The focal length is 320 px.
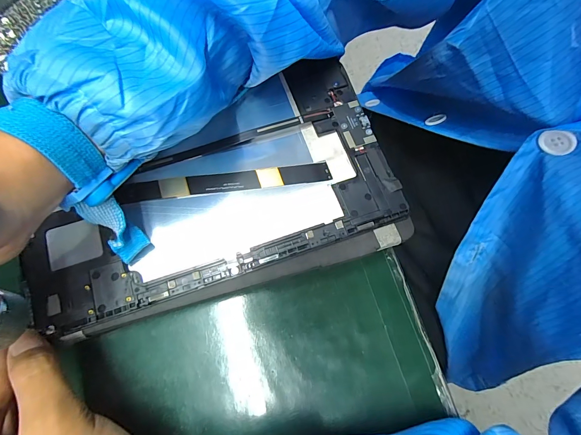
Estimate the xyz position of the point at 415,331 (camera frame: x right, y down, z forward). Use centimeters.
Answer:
(8.5, 7.7, 21.6)

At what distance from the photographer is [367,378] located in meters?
0.203

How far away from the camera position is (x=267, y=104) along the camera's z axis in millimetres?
238

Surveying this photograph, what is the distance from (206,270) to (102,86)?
11.0 cm

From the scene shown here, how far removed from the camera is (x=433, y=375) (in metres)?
0.207

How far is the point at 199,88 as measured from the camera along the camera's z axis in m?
0.160

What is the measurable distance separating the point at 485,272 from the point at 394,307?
0.485 feet

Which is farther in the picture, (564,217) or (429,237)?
(429,237)

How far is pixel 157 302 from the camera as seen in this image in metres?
0.190

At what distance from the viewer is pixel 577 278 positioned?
0.674 ft

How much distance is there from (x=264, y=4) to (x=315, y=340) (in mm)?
199

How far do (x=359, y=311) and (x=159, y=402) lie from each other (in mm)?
137

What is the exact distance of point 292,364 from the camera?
205 mm

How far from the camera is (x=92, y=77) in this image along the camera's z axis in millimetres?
136

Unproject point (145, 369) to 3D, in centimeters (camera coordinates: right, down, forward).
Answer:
(-9.1, 9.5, 19.9)

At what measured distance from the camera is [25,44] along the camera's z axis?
0.155 meters

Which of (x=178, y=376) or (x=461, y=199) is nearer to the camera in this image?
(x=178, y=376)

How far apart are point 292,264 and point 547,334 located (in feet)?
0.634

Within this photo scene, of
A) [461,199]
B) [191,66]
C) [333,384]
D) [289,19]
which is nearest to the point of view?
[191,66]

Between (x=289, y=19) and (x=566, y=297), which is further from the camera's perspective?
(x=566, y=297)

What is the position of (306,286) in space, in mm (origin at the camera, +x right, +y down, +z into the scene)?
(11, 48, 220)

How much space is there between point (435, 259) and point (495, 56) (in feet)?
0.785

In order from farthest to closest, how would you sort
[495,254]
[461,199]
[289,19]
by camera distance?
[461,199] → [495,254] → [289,19]
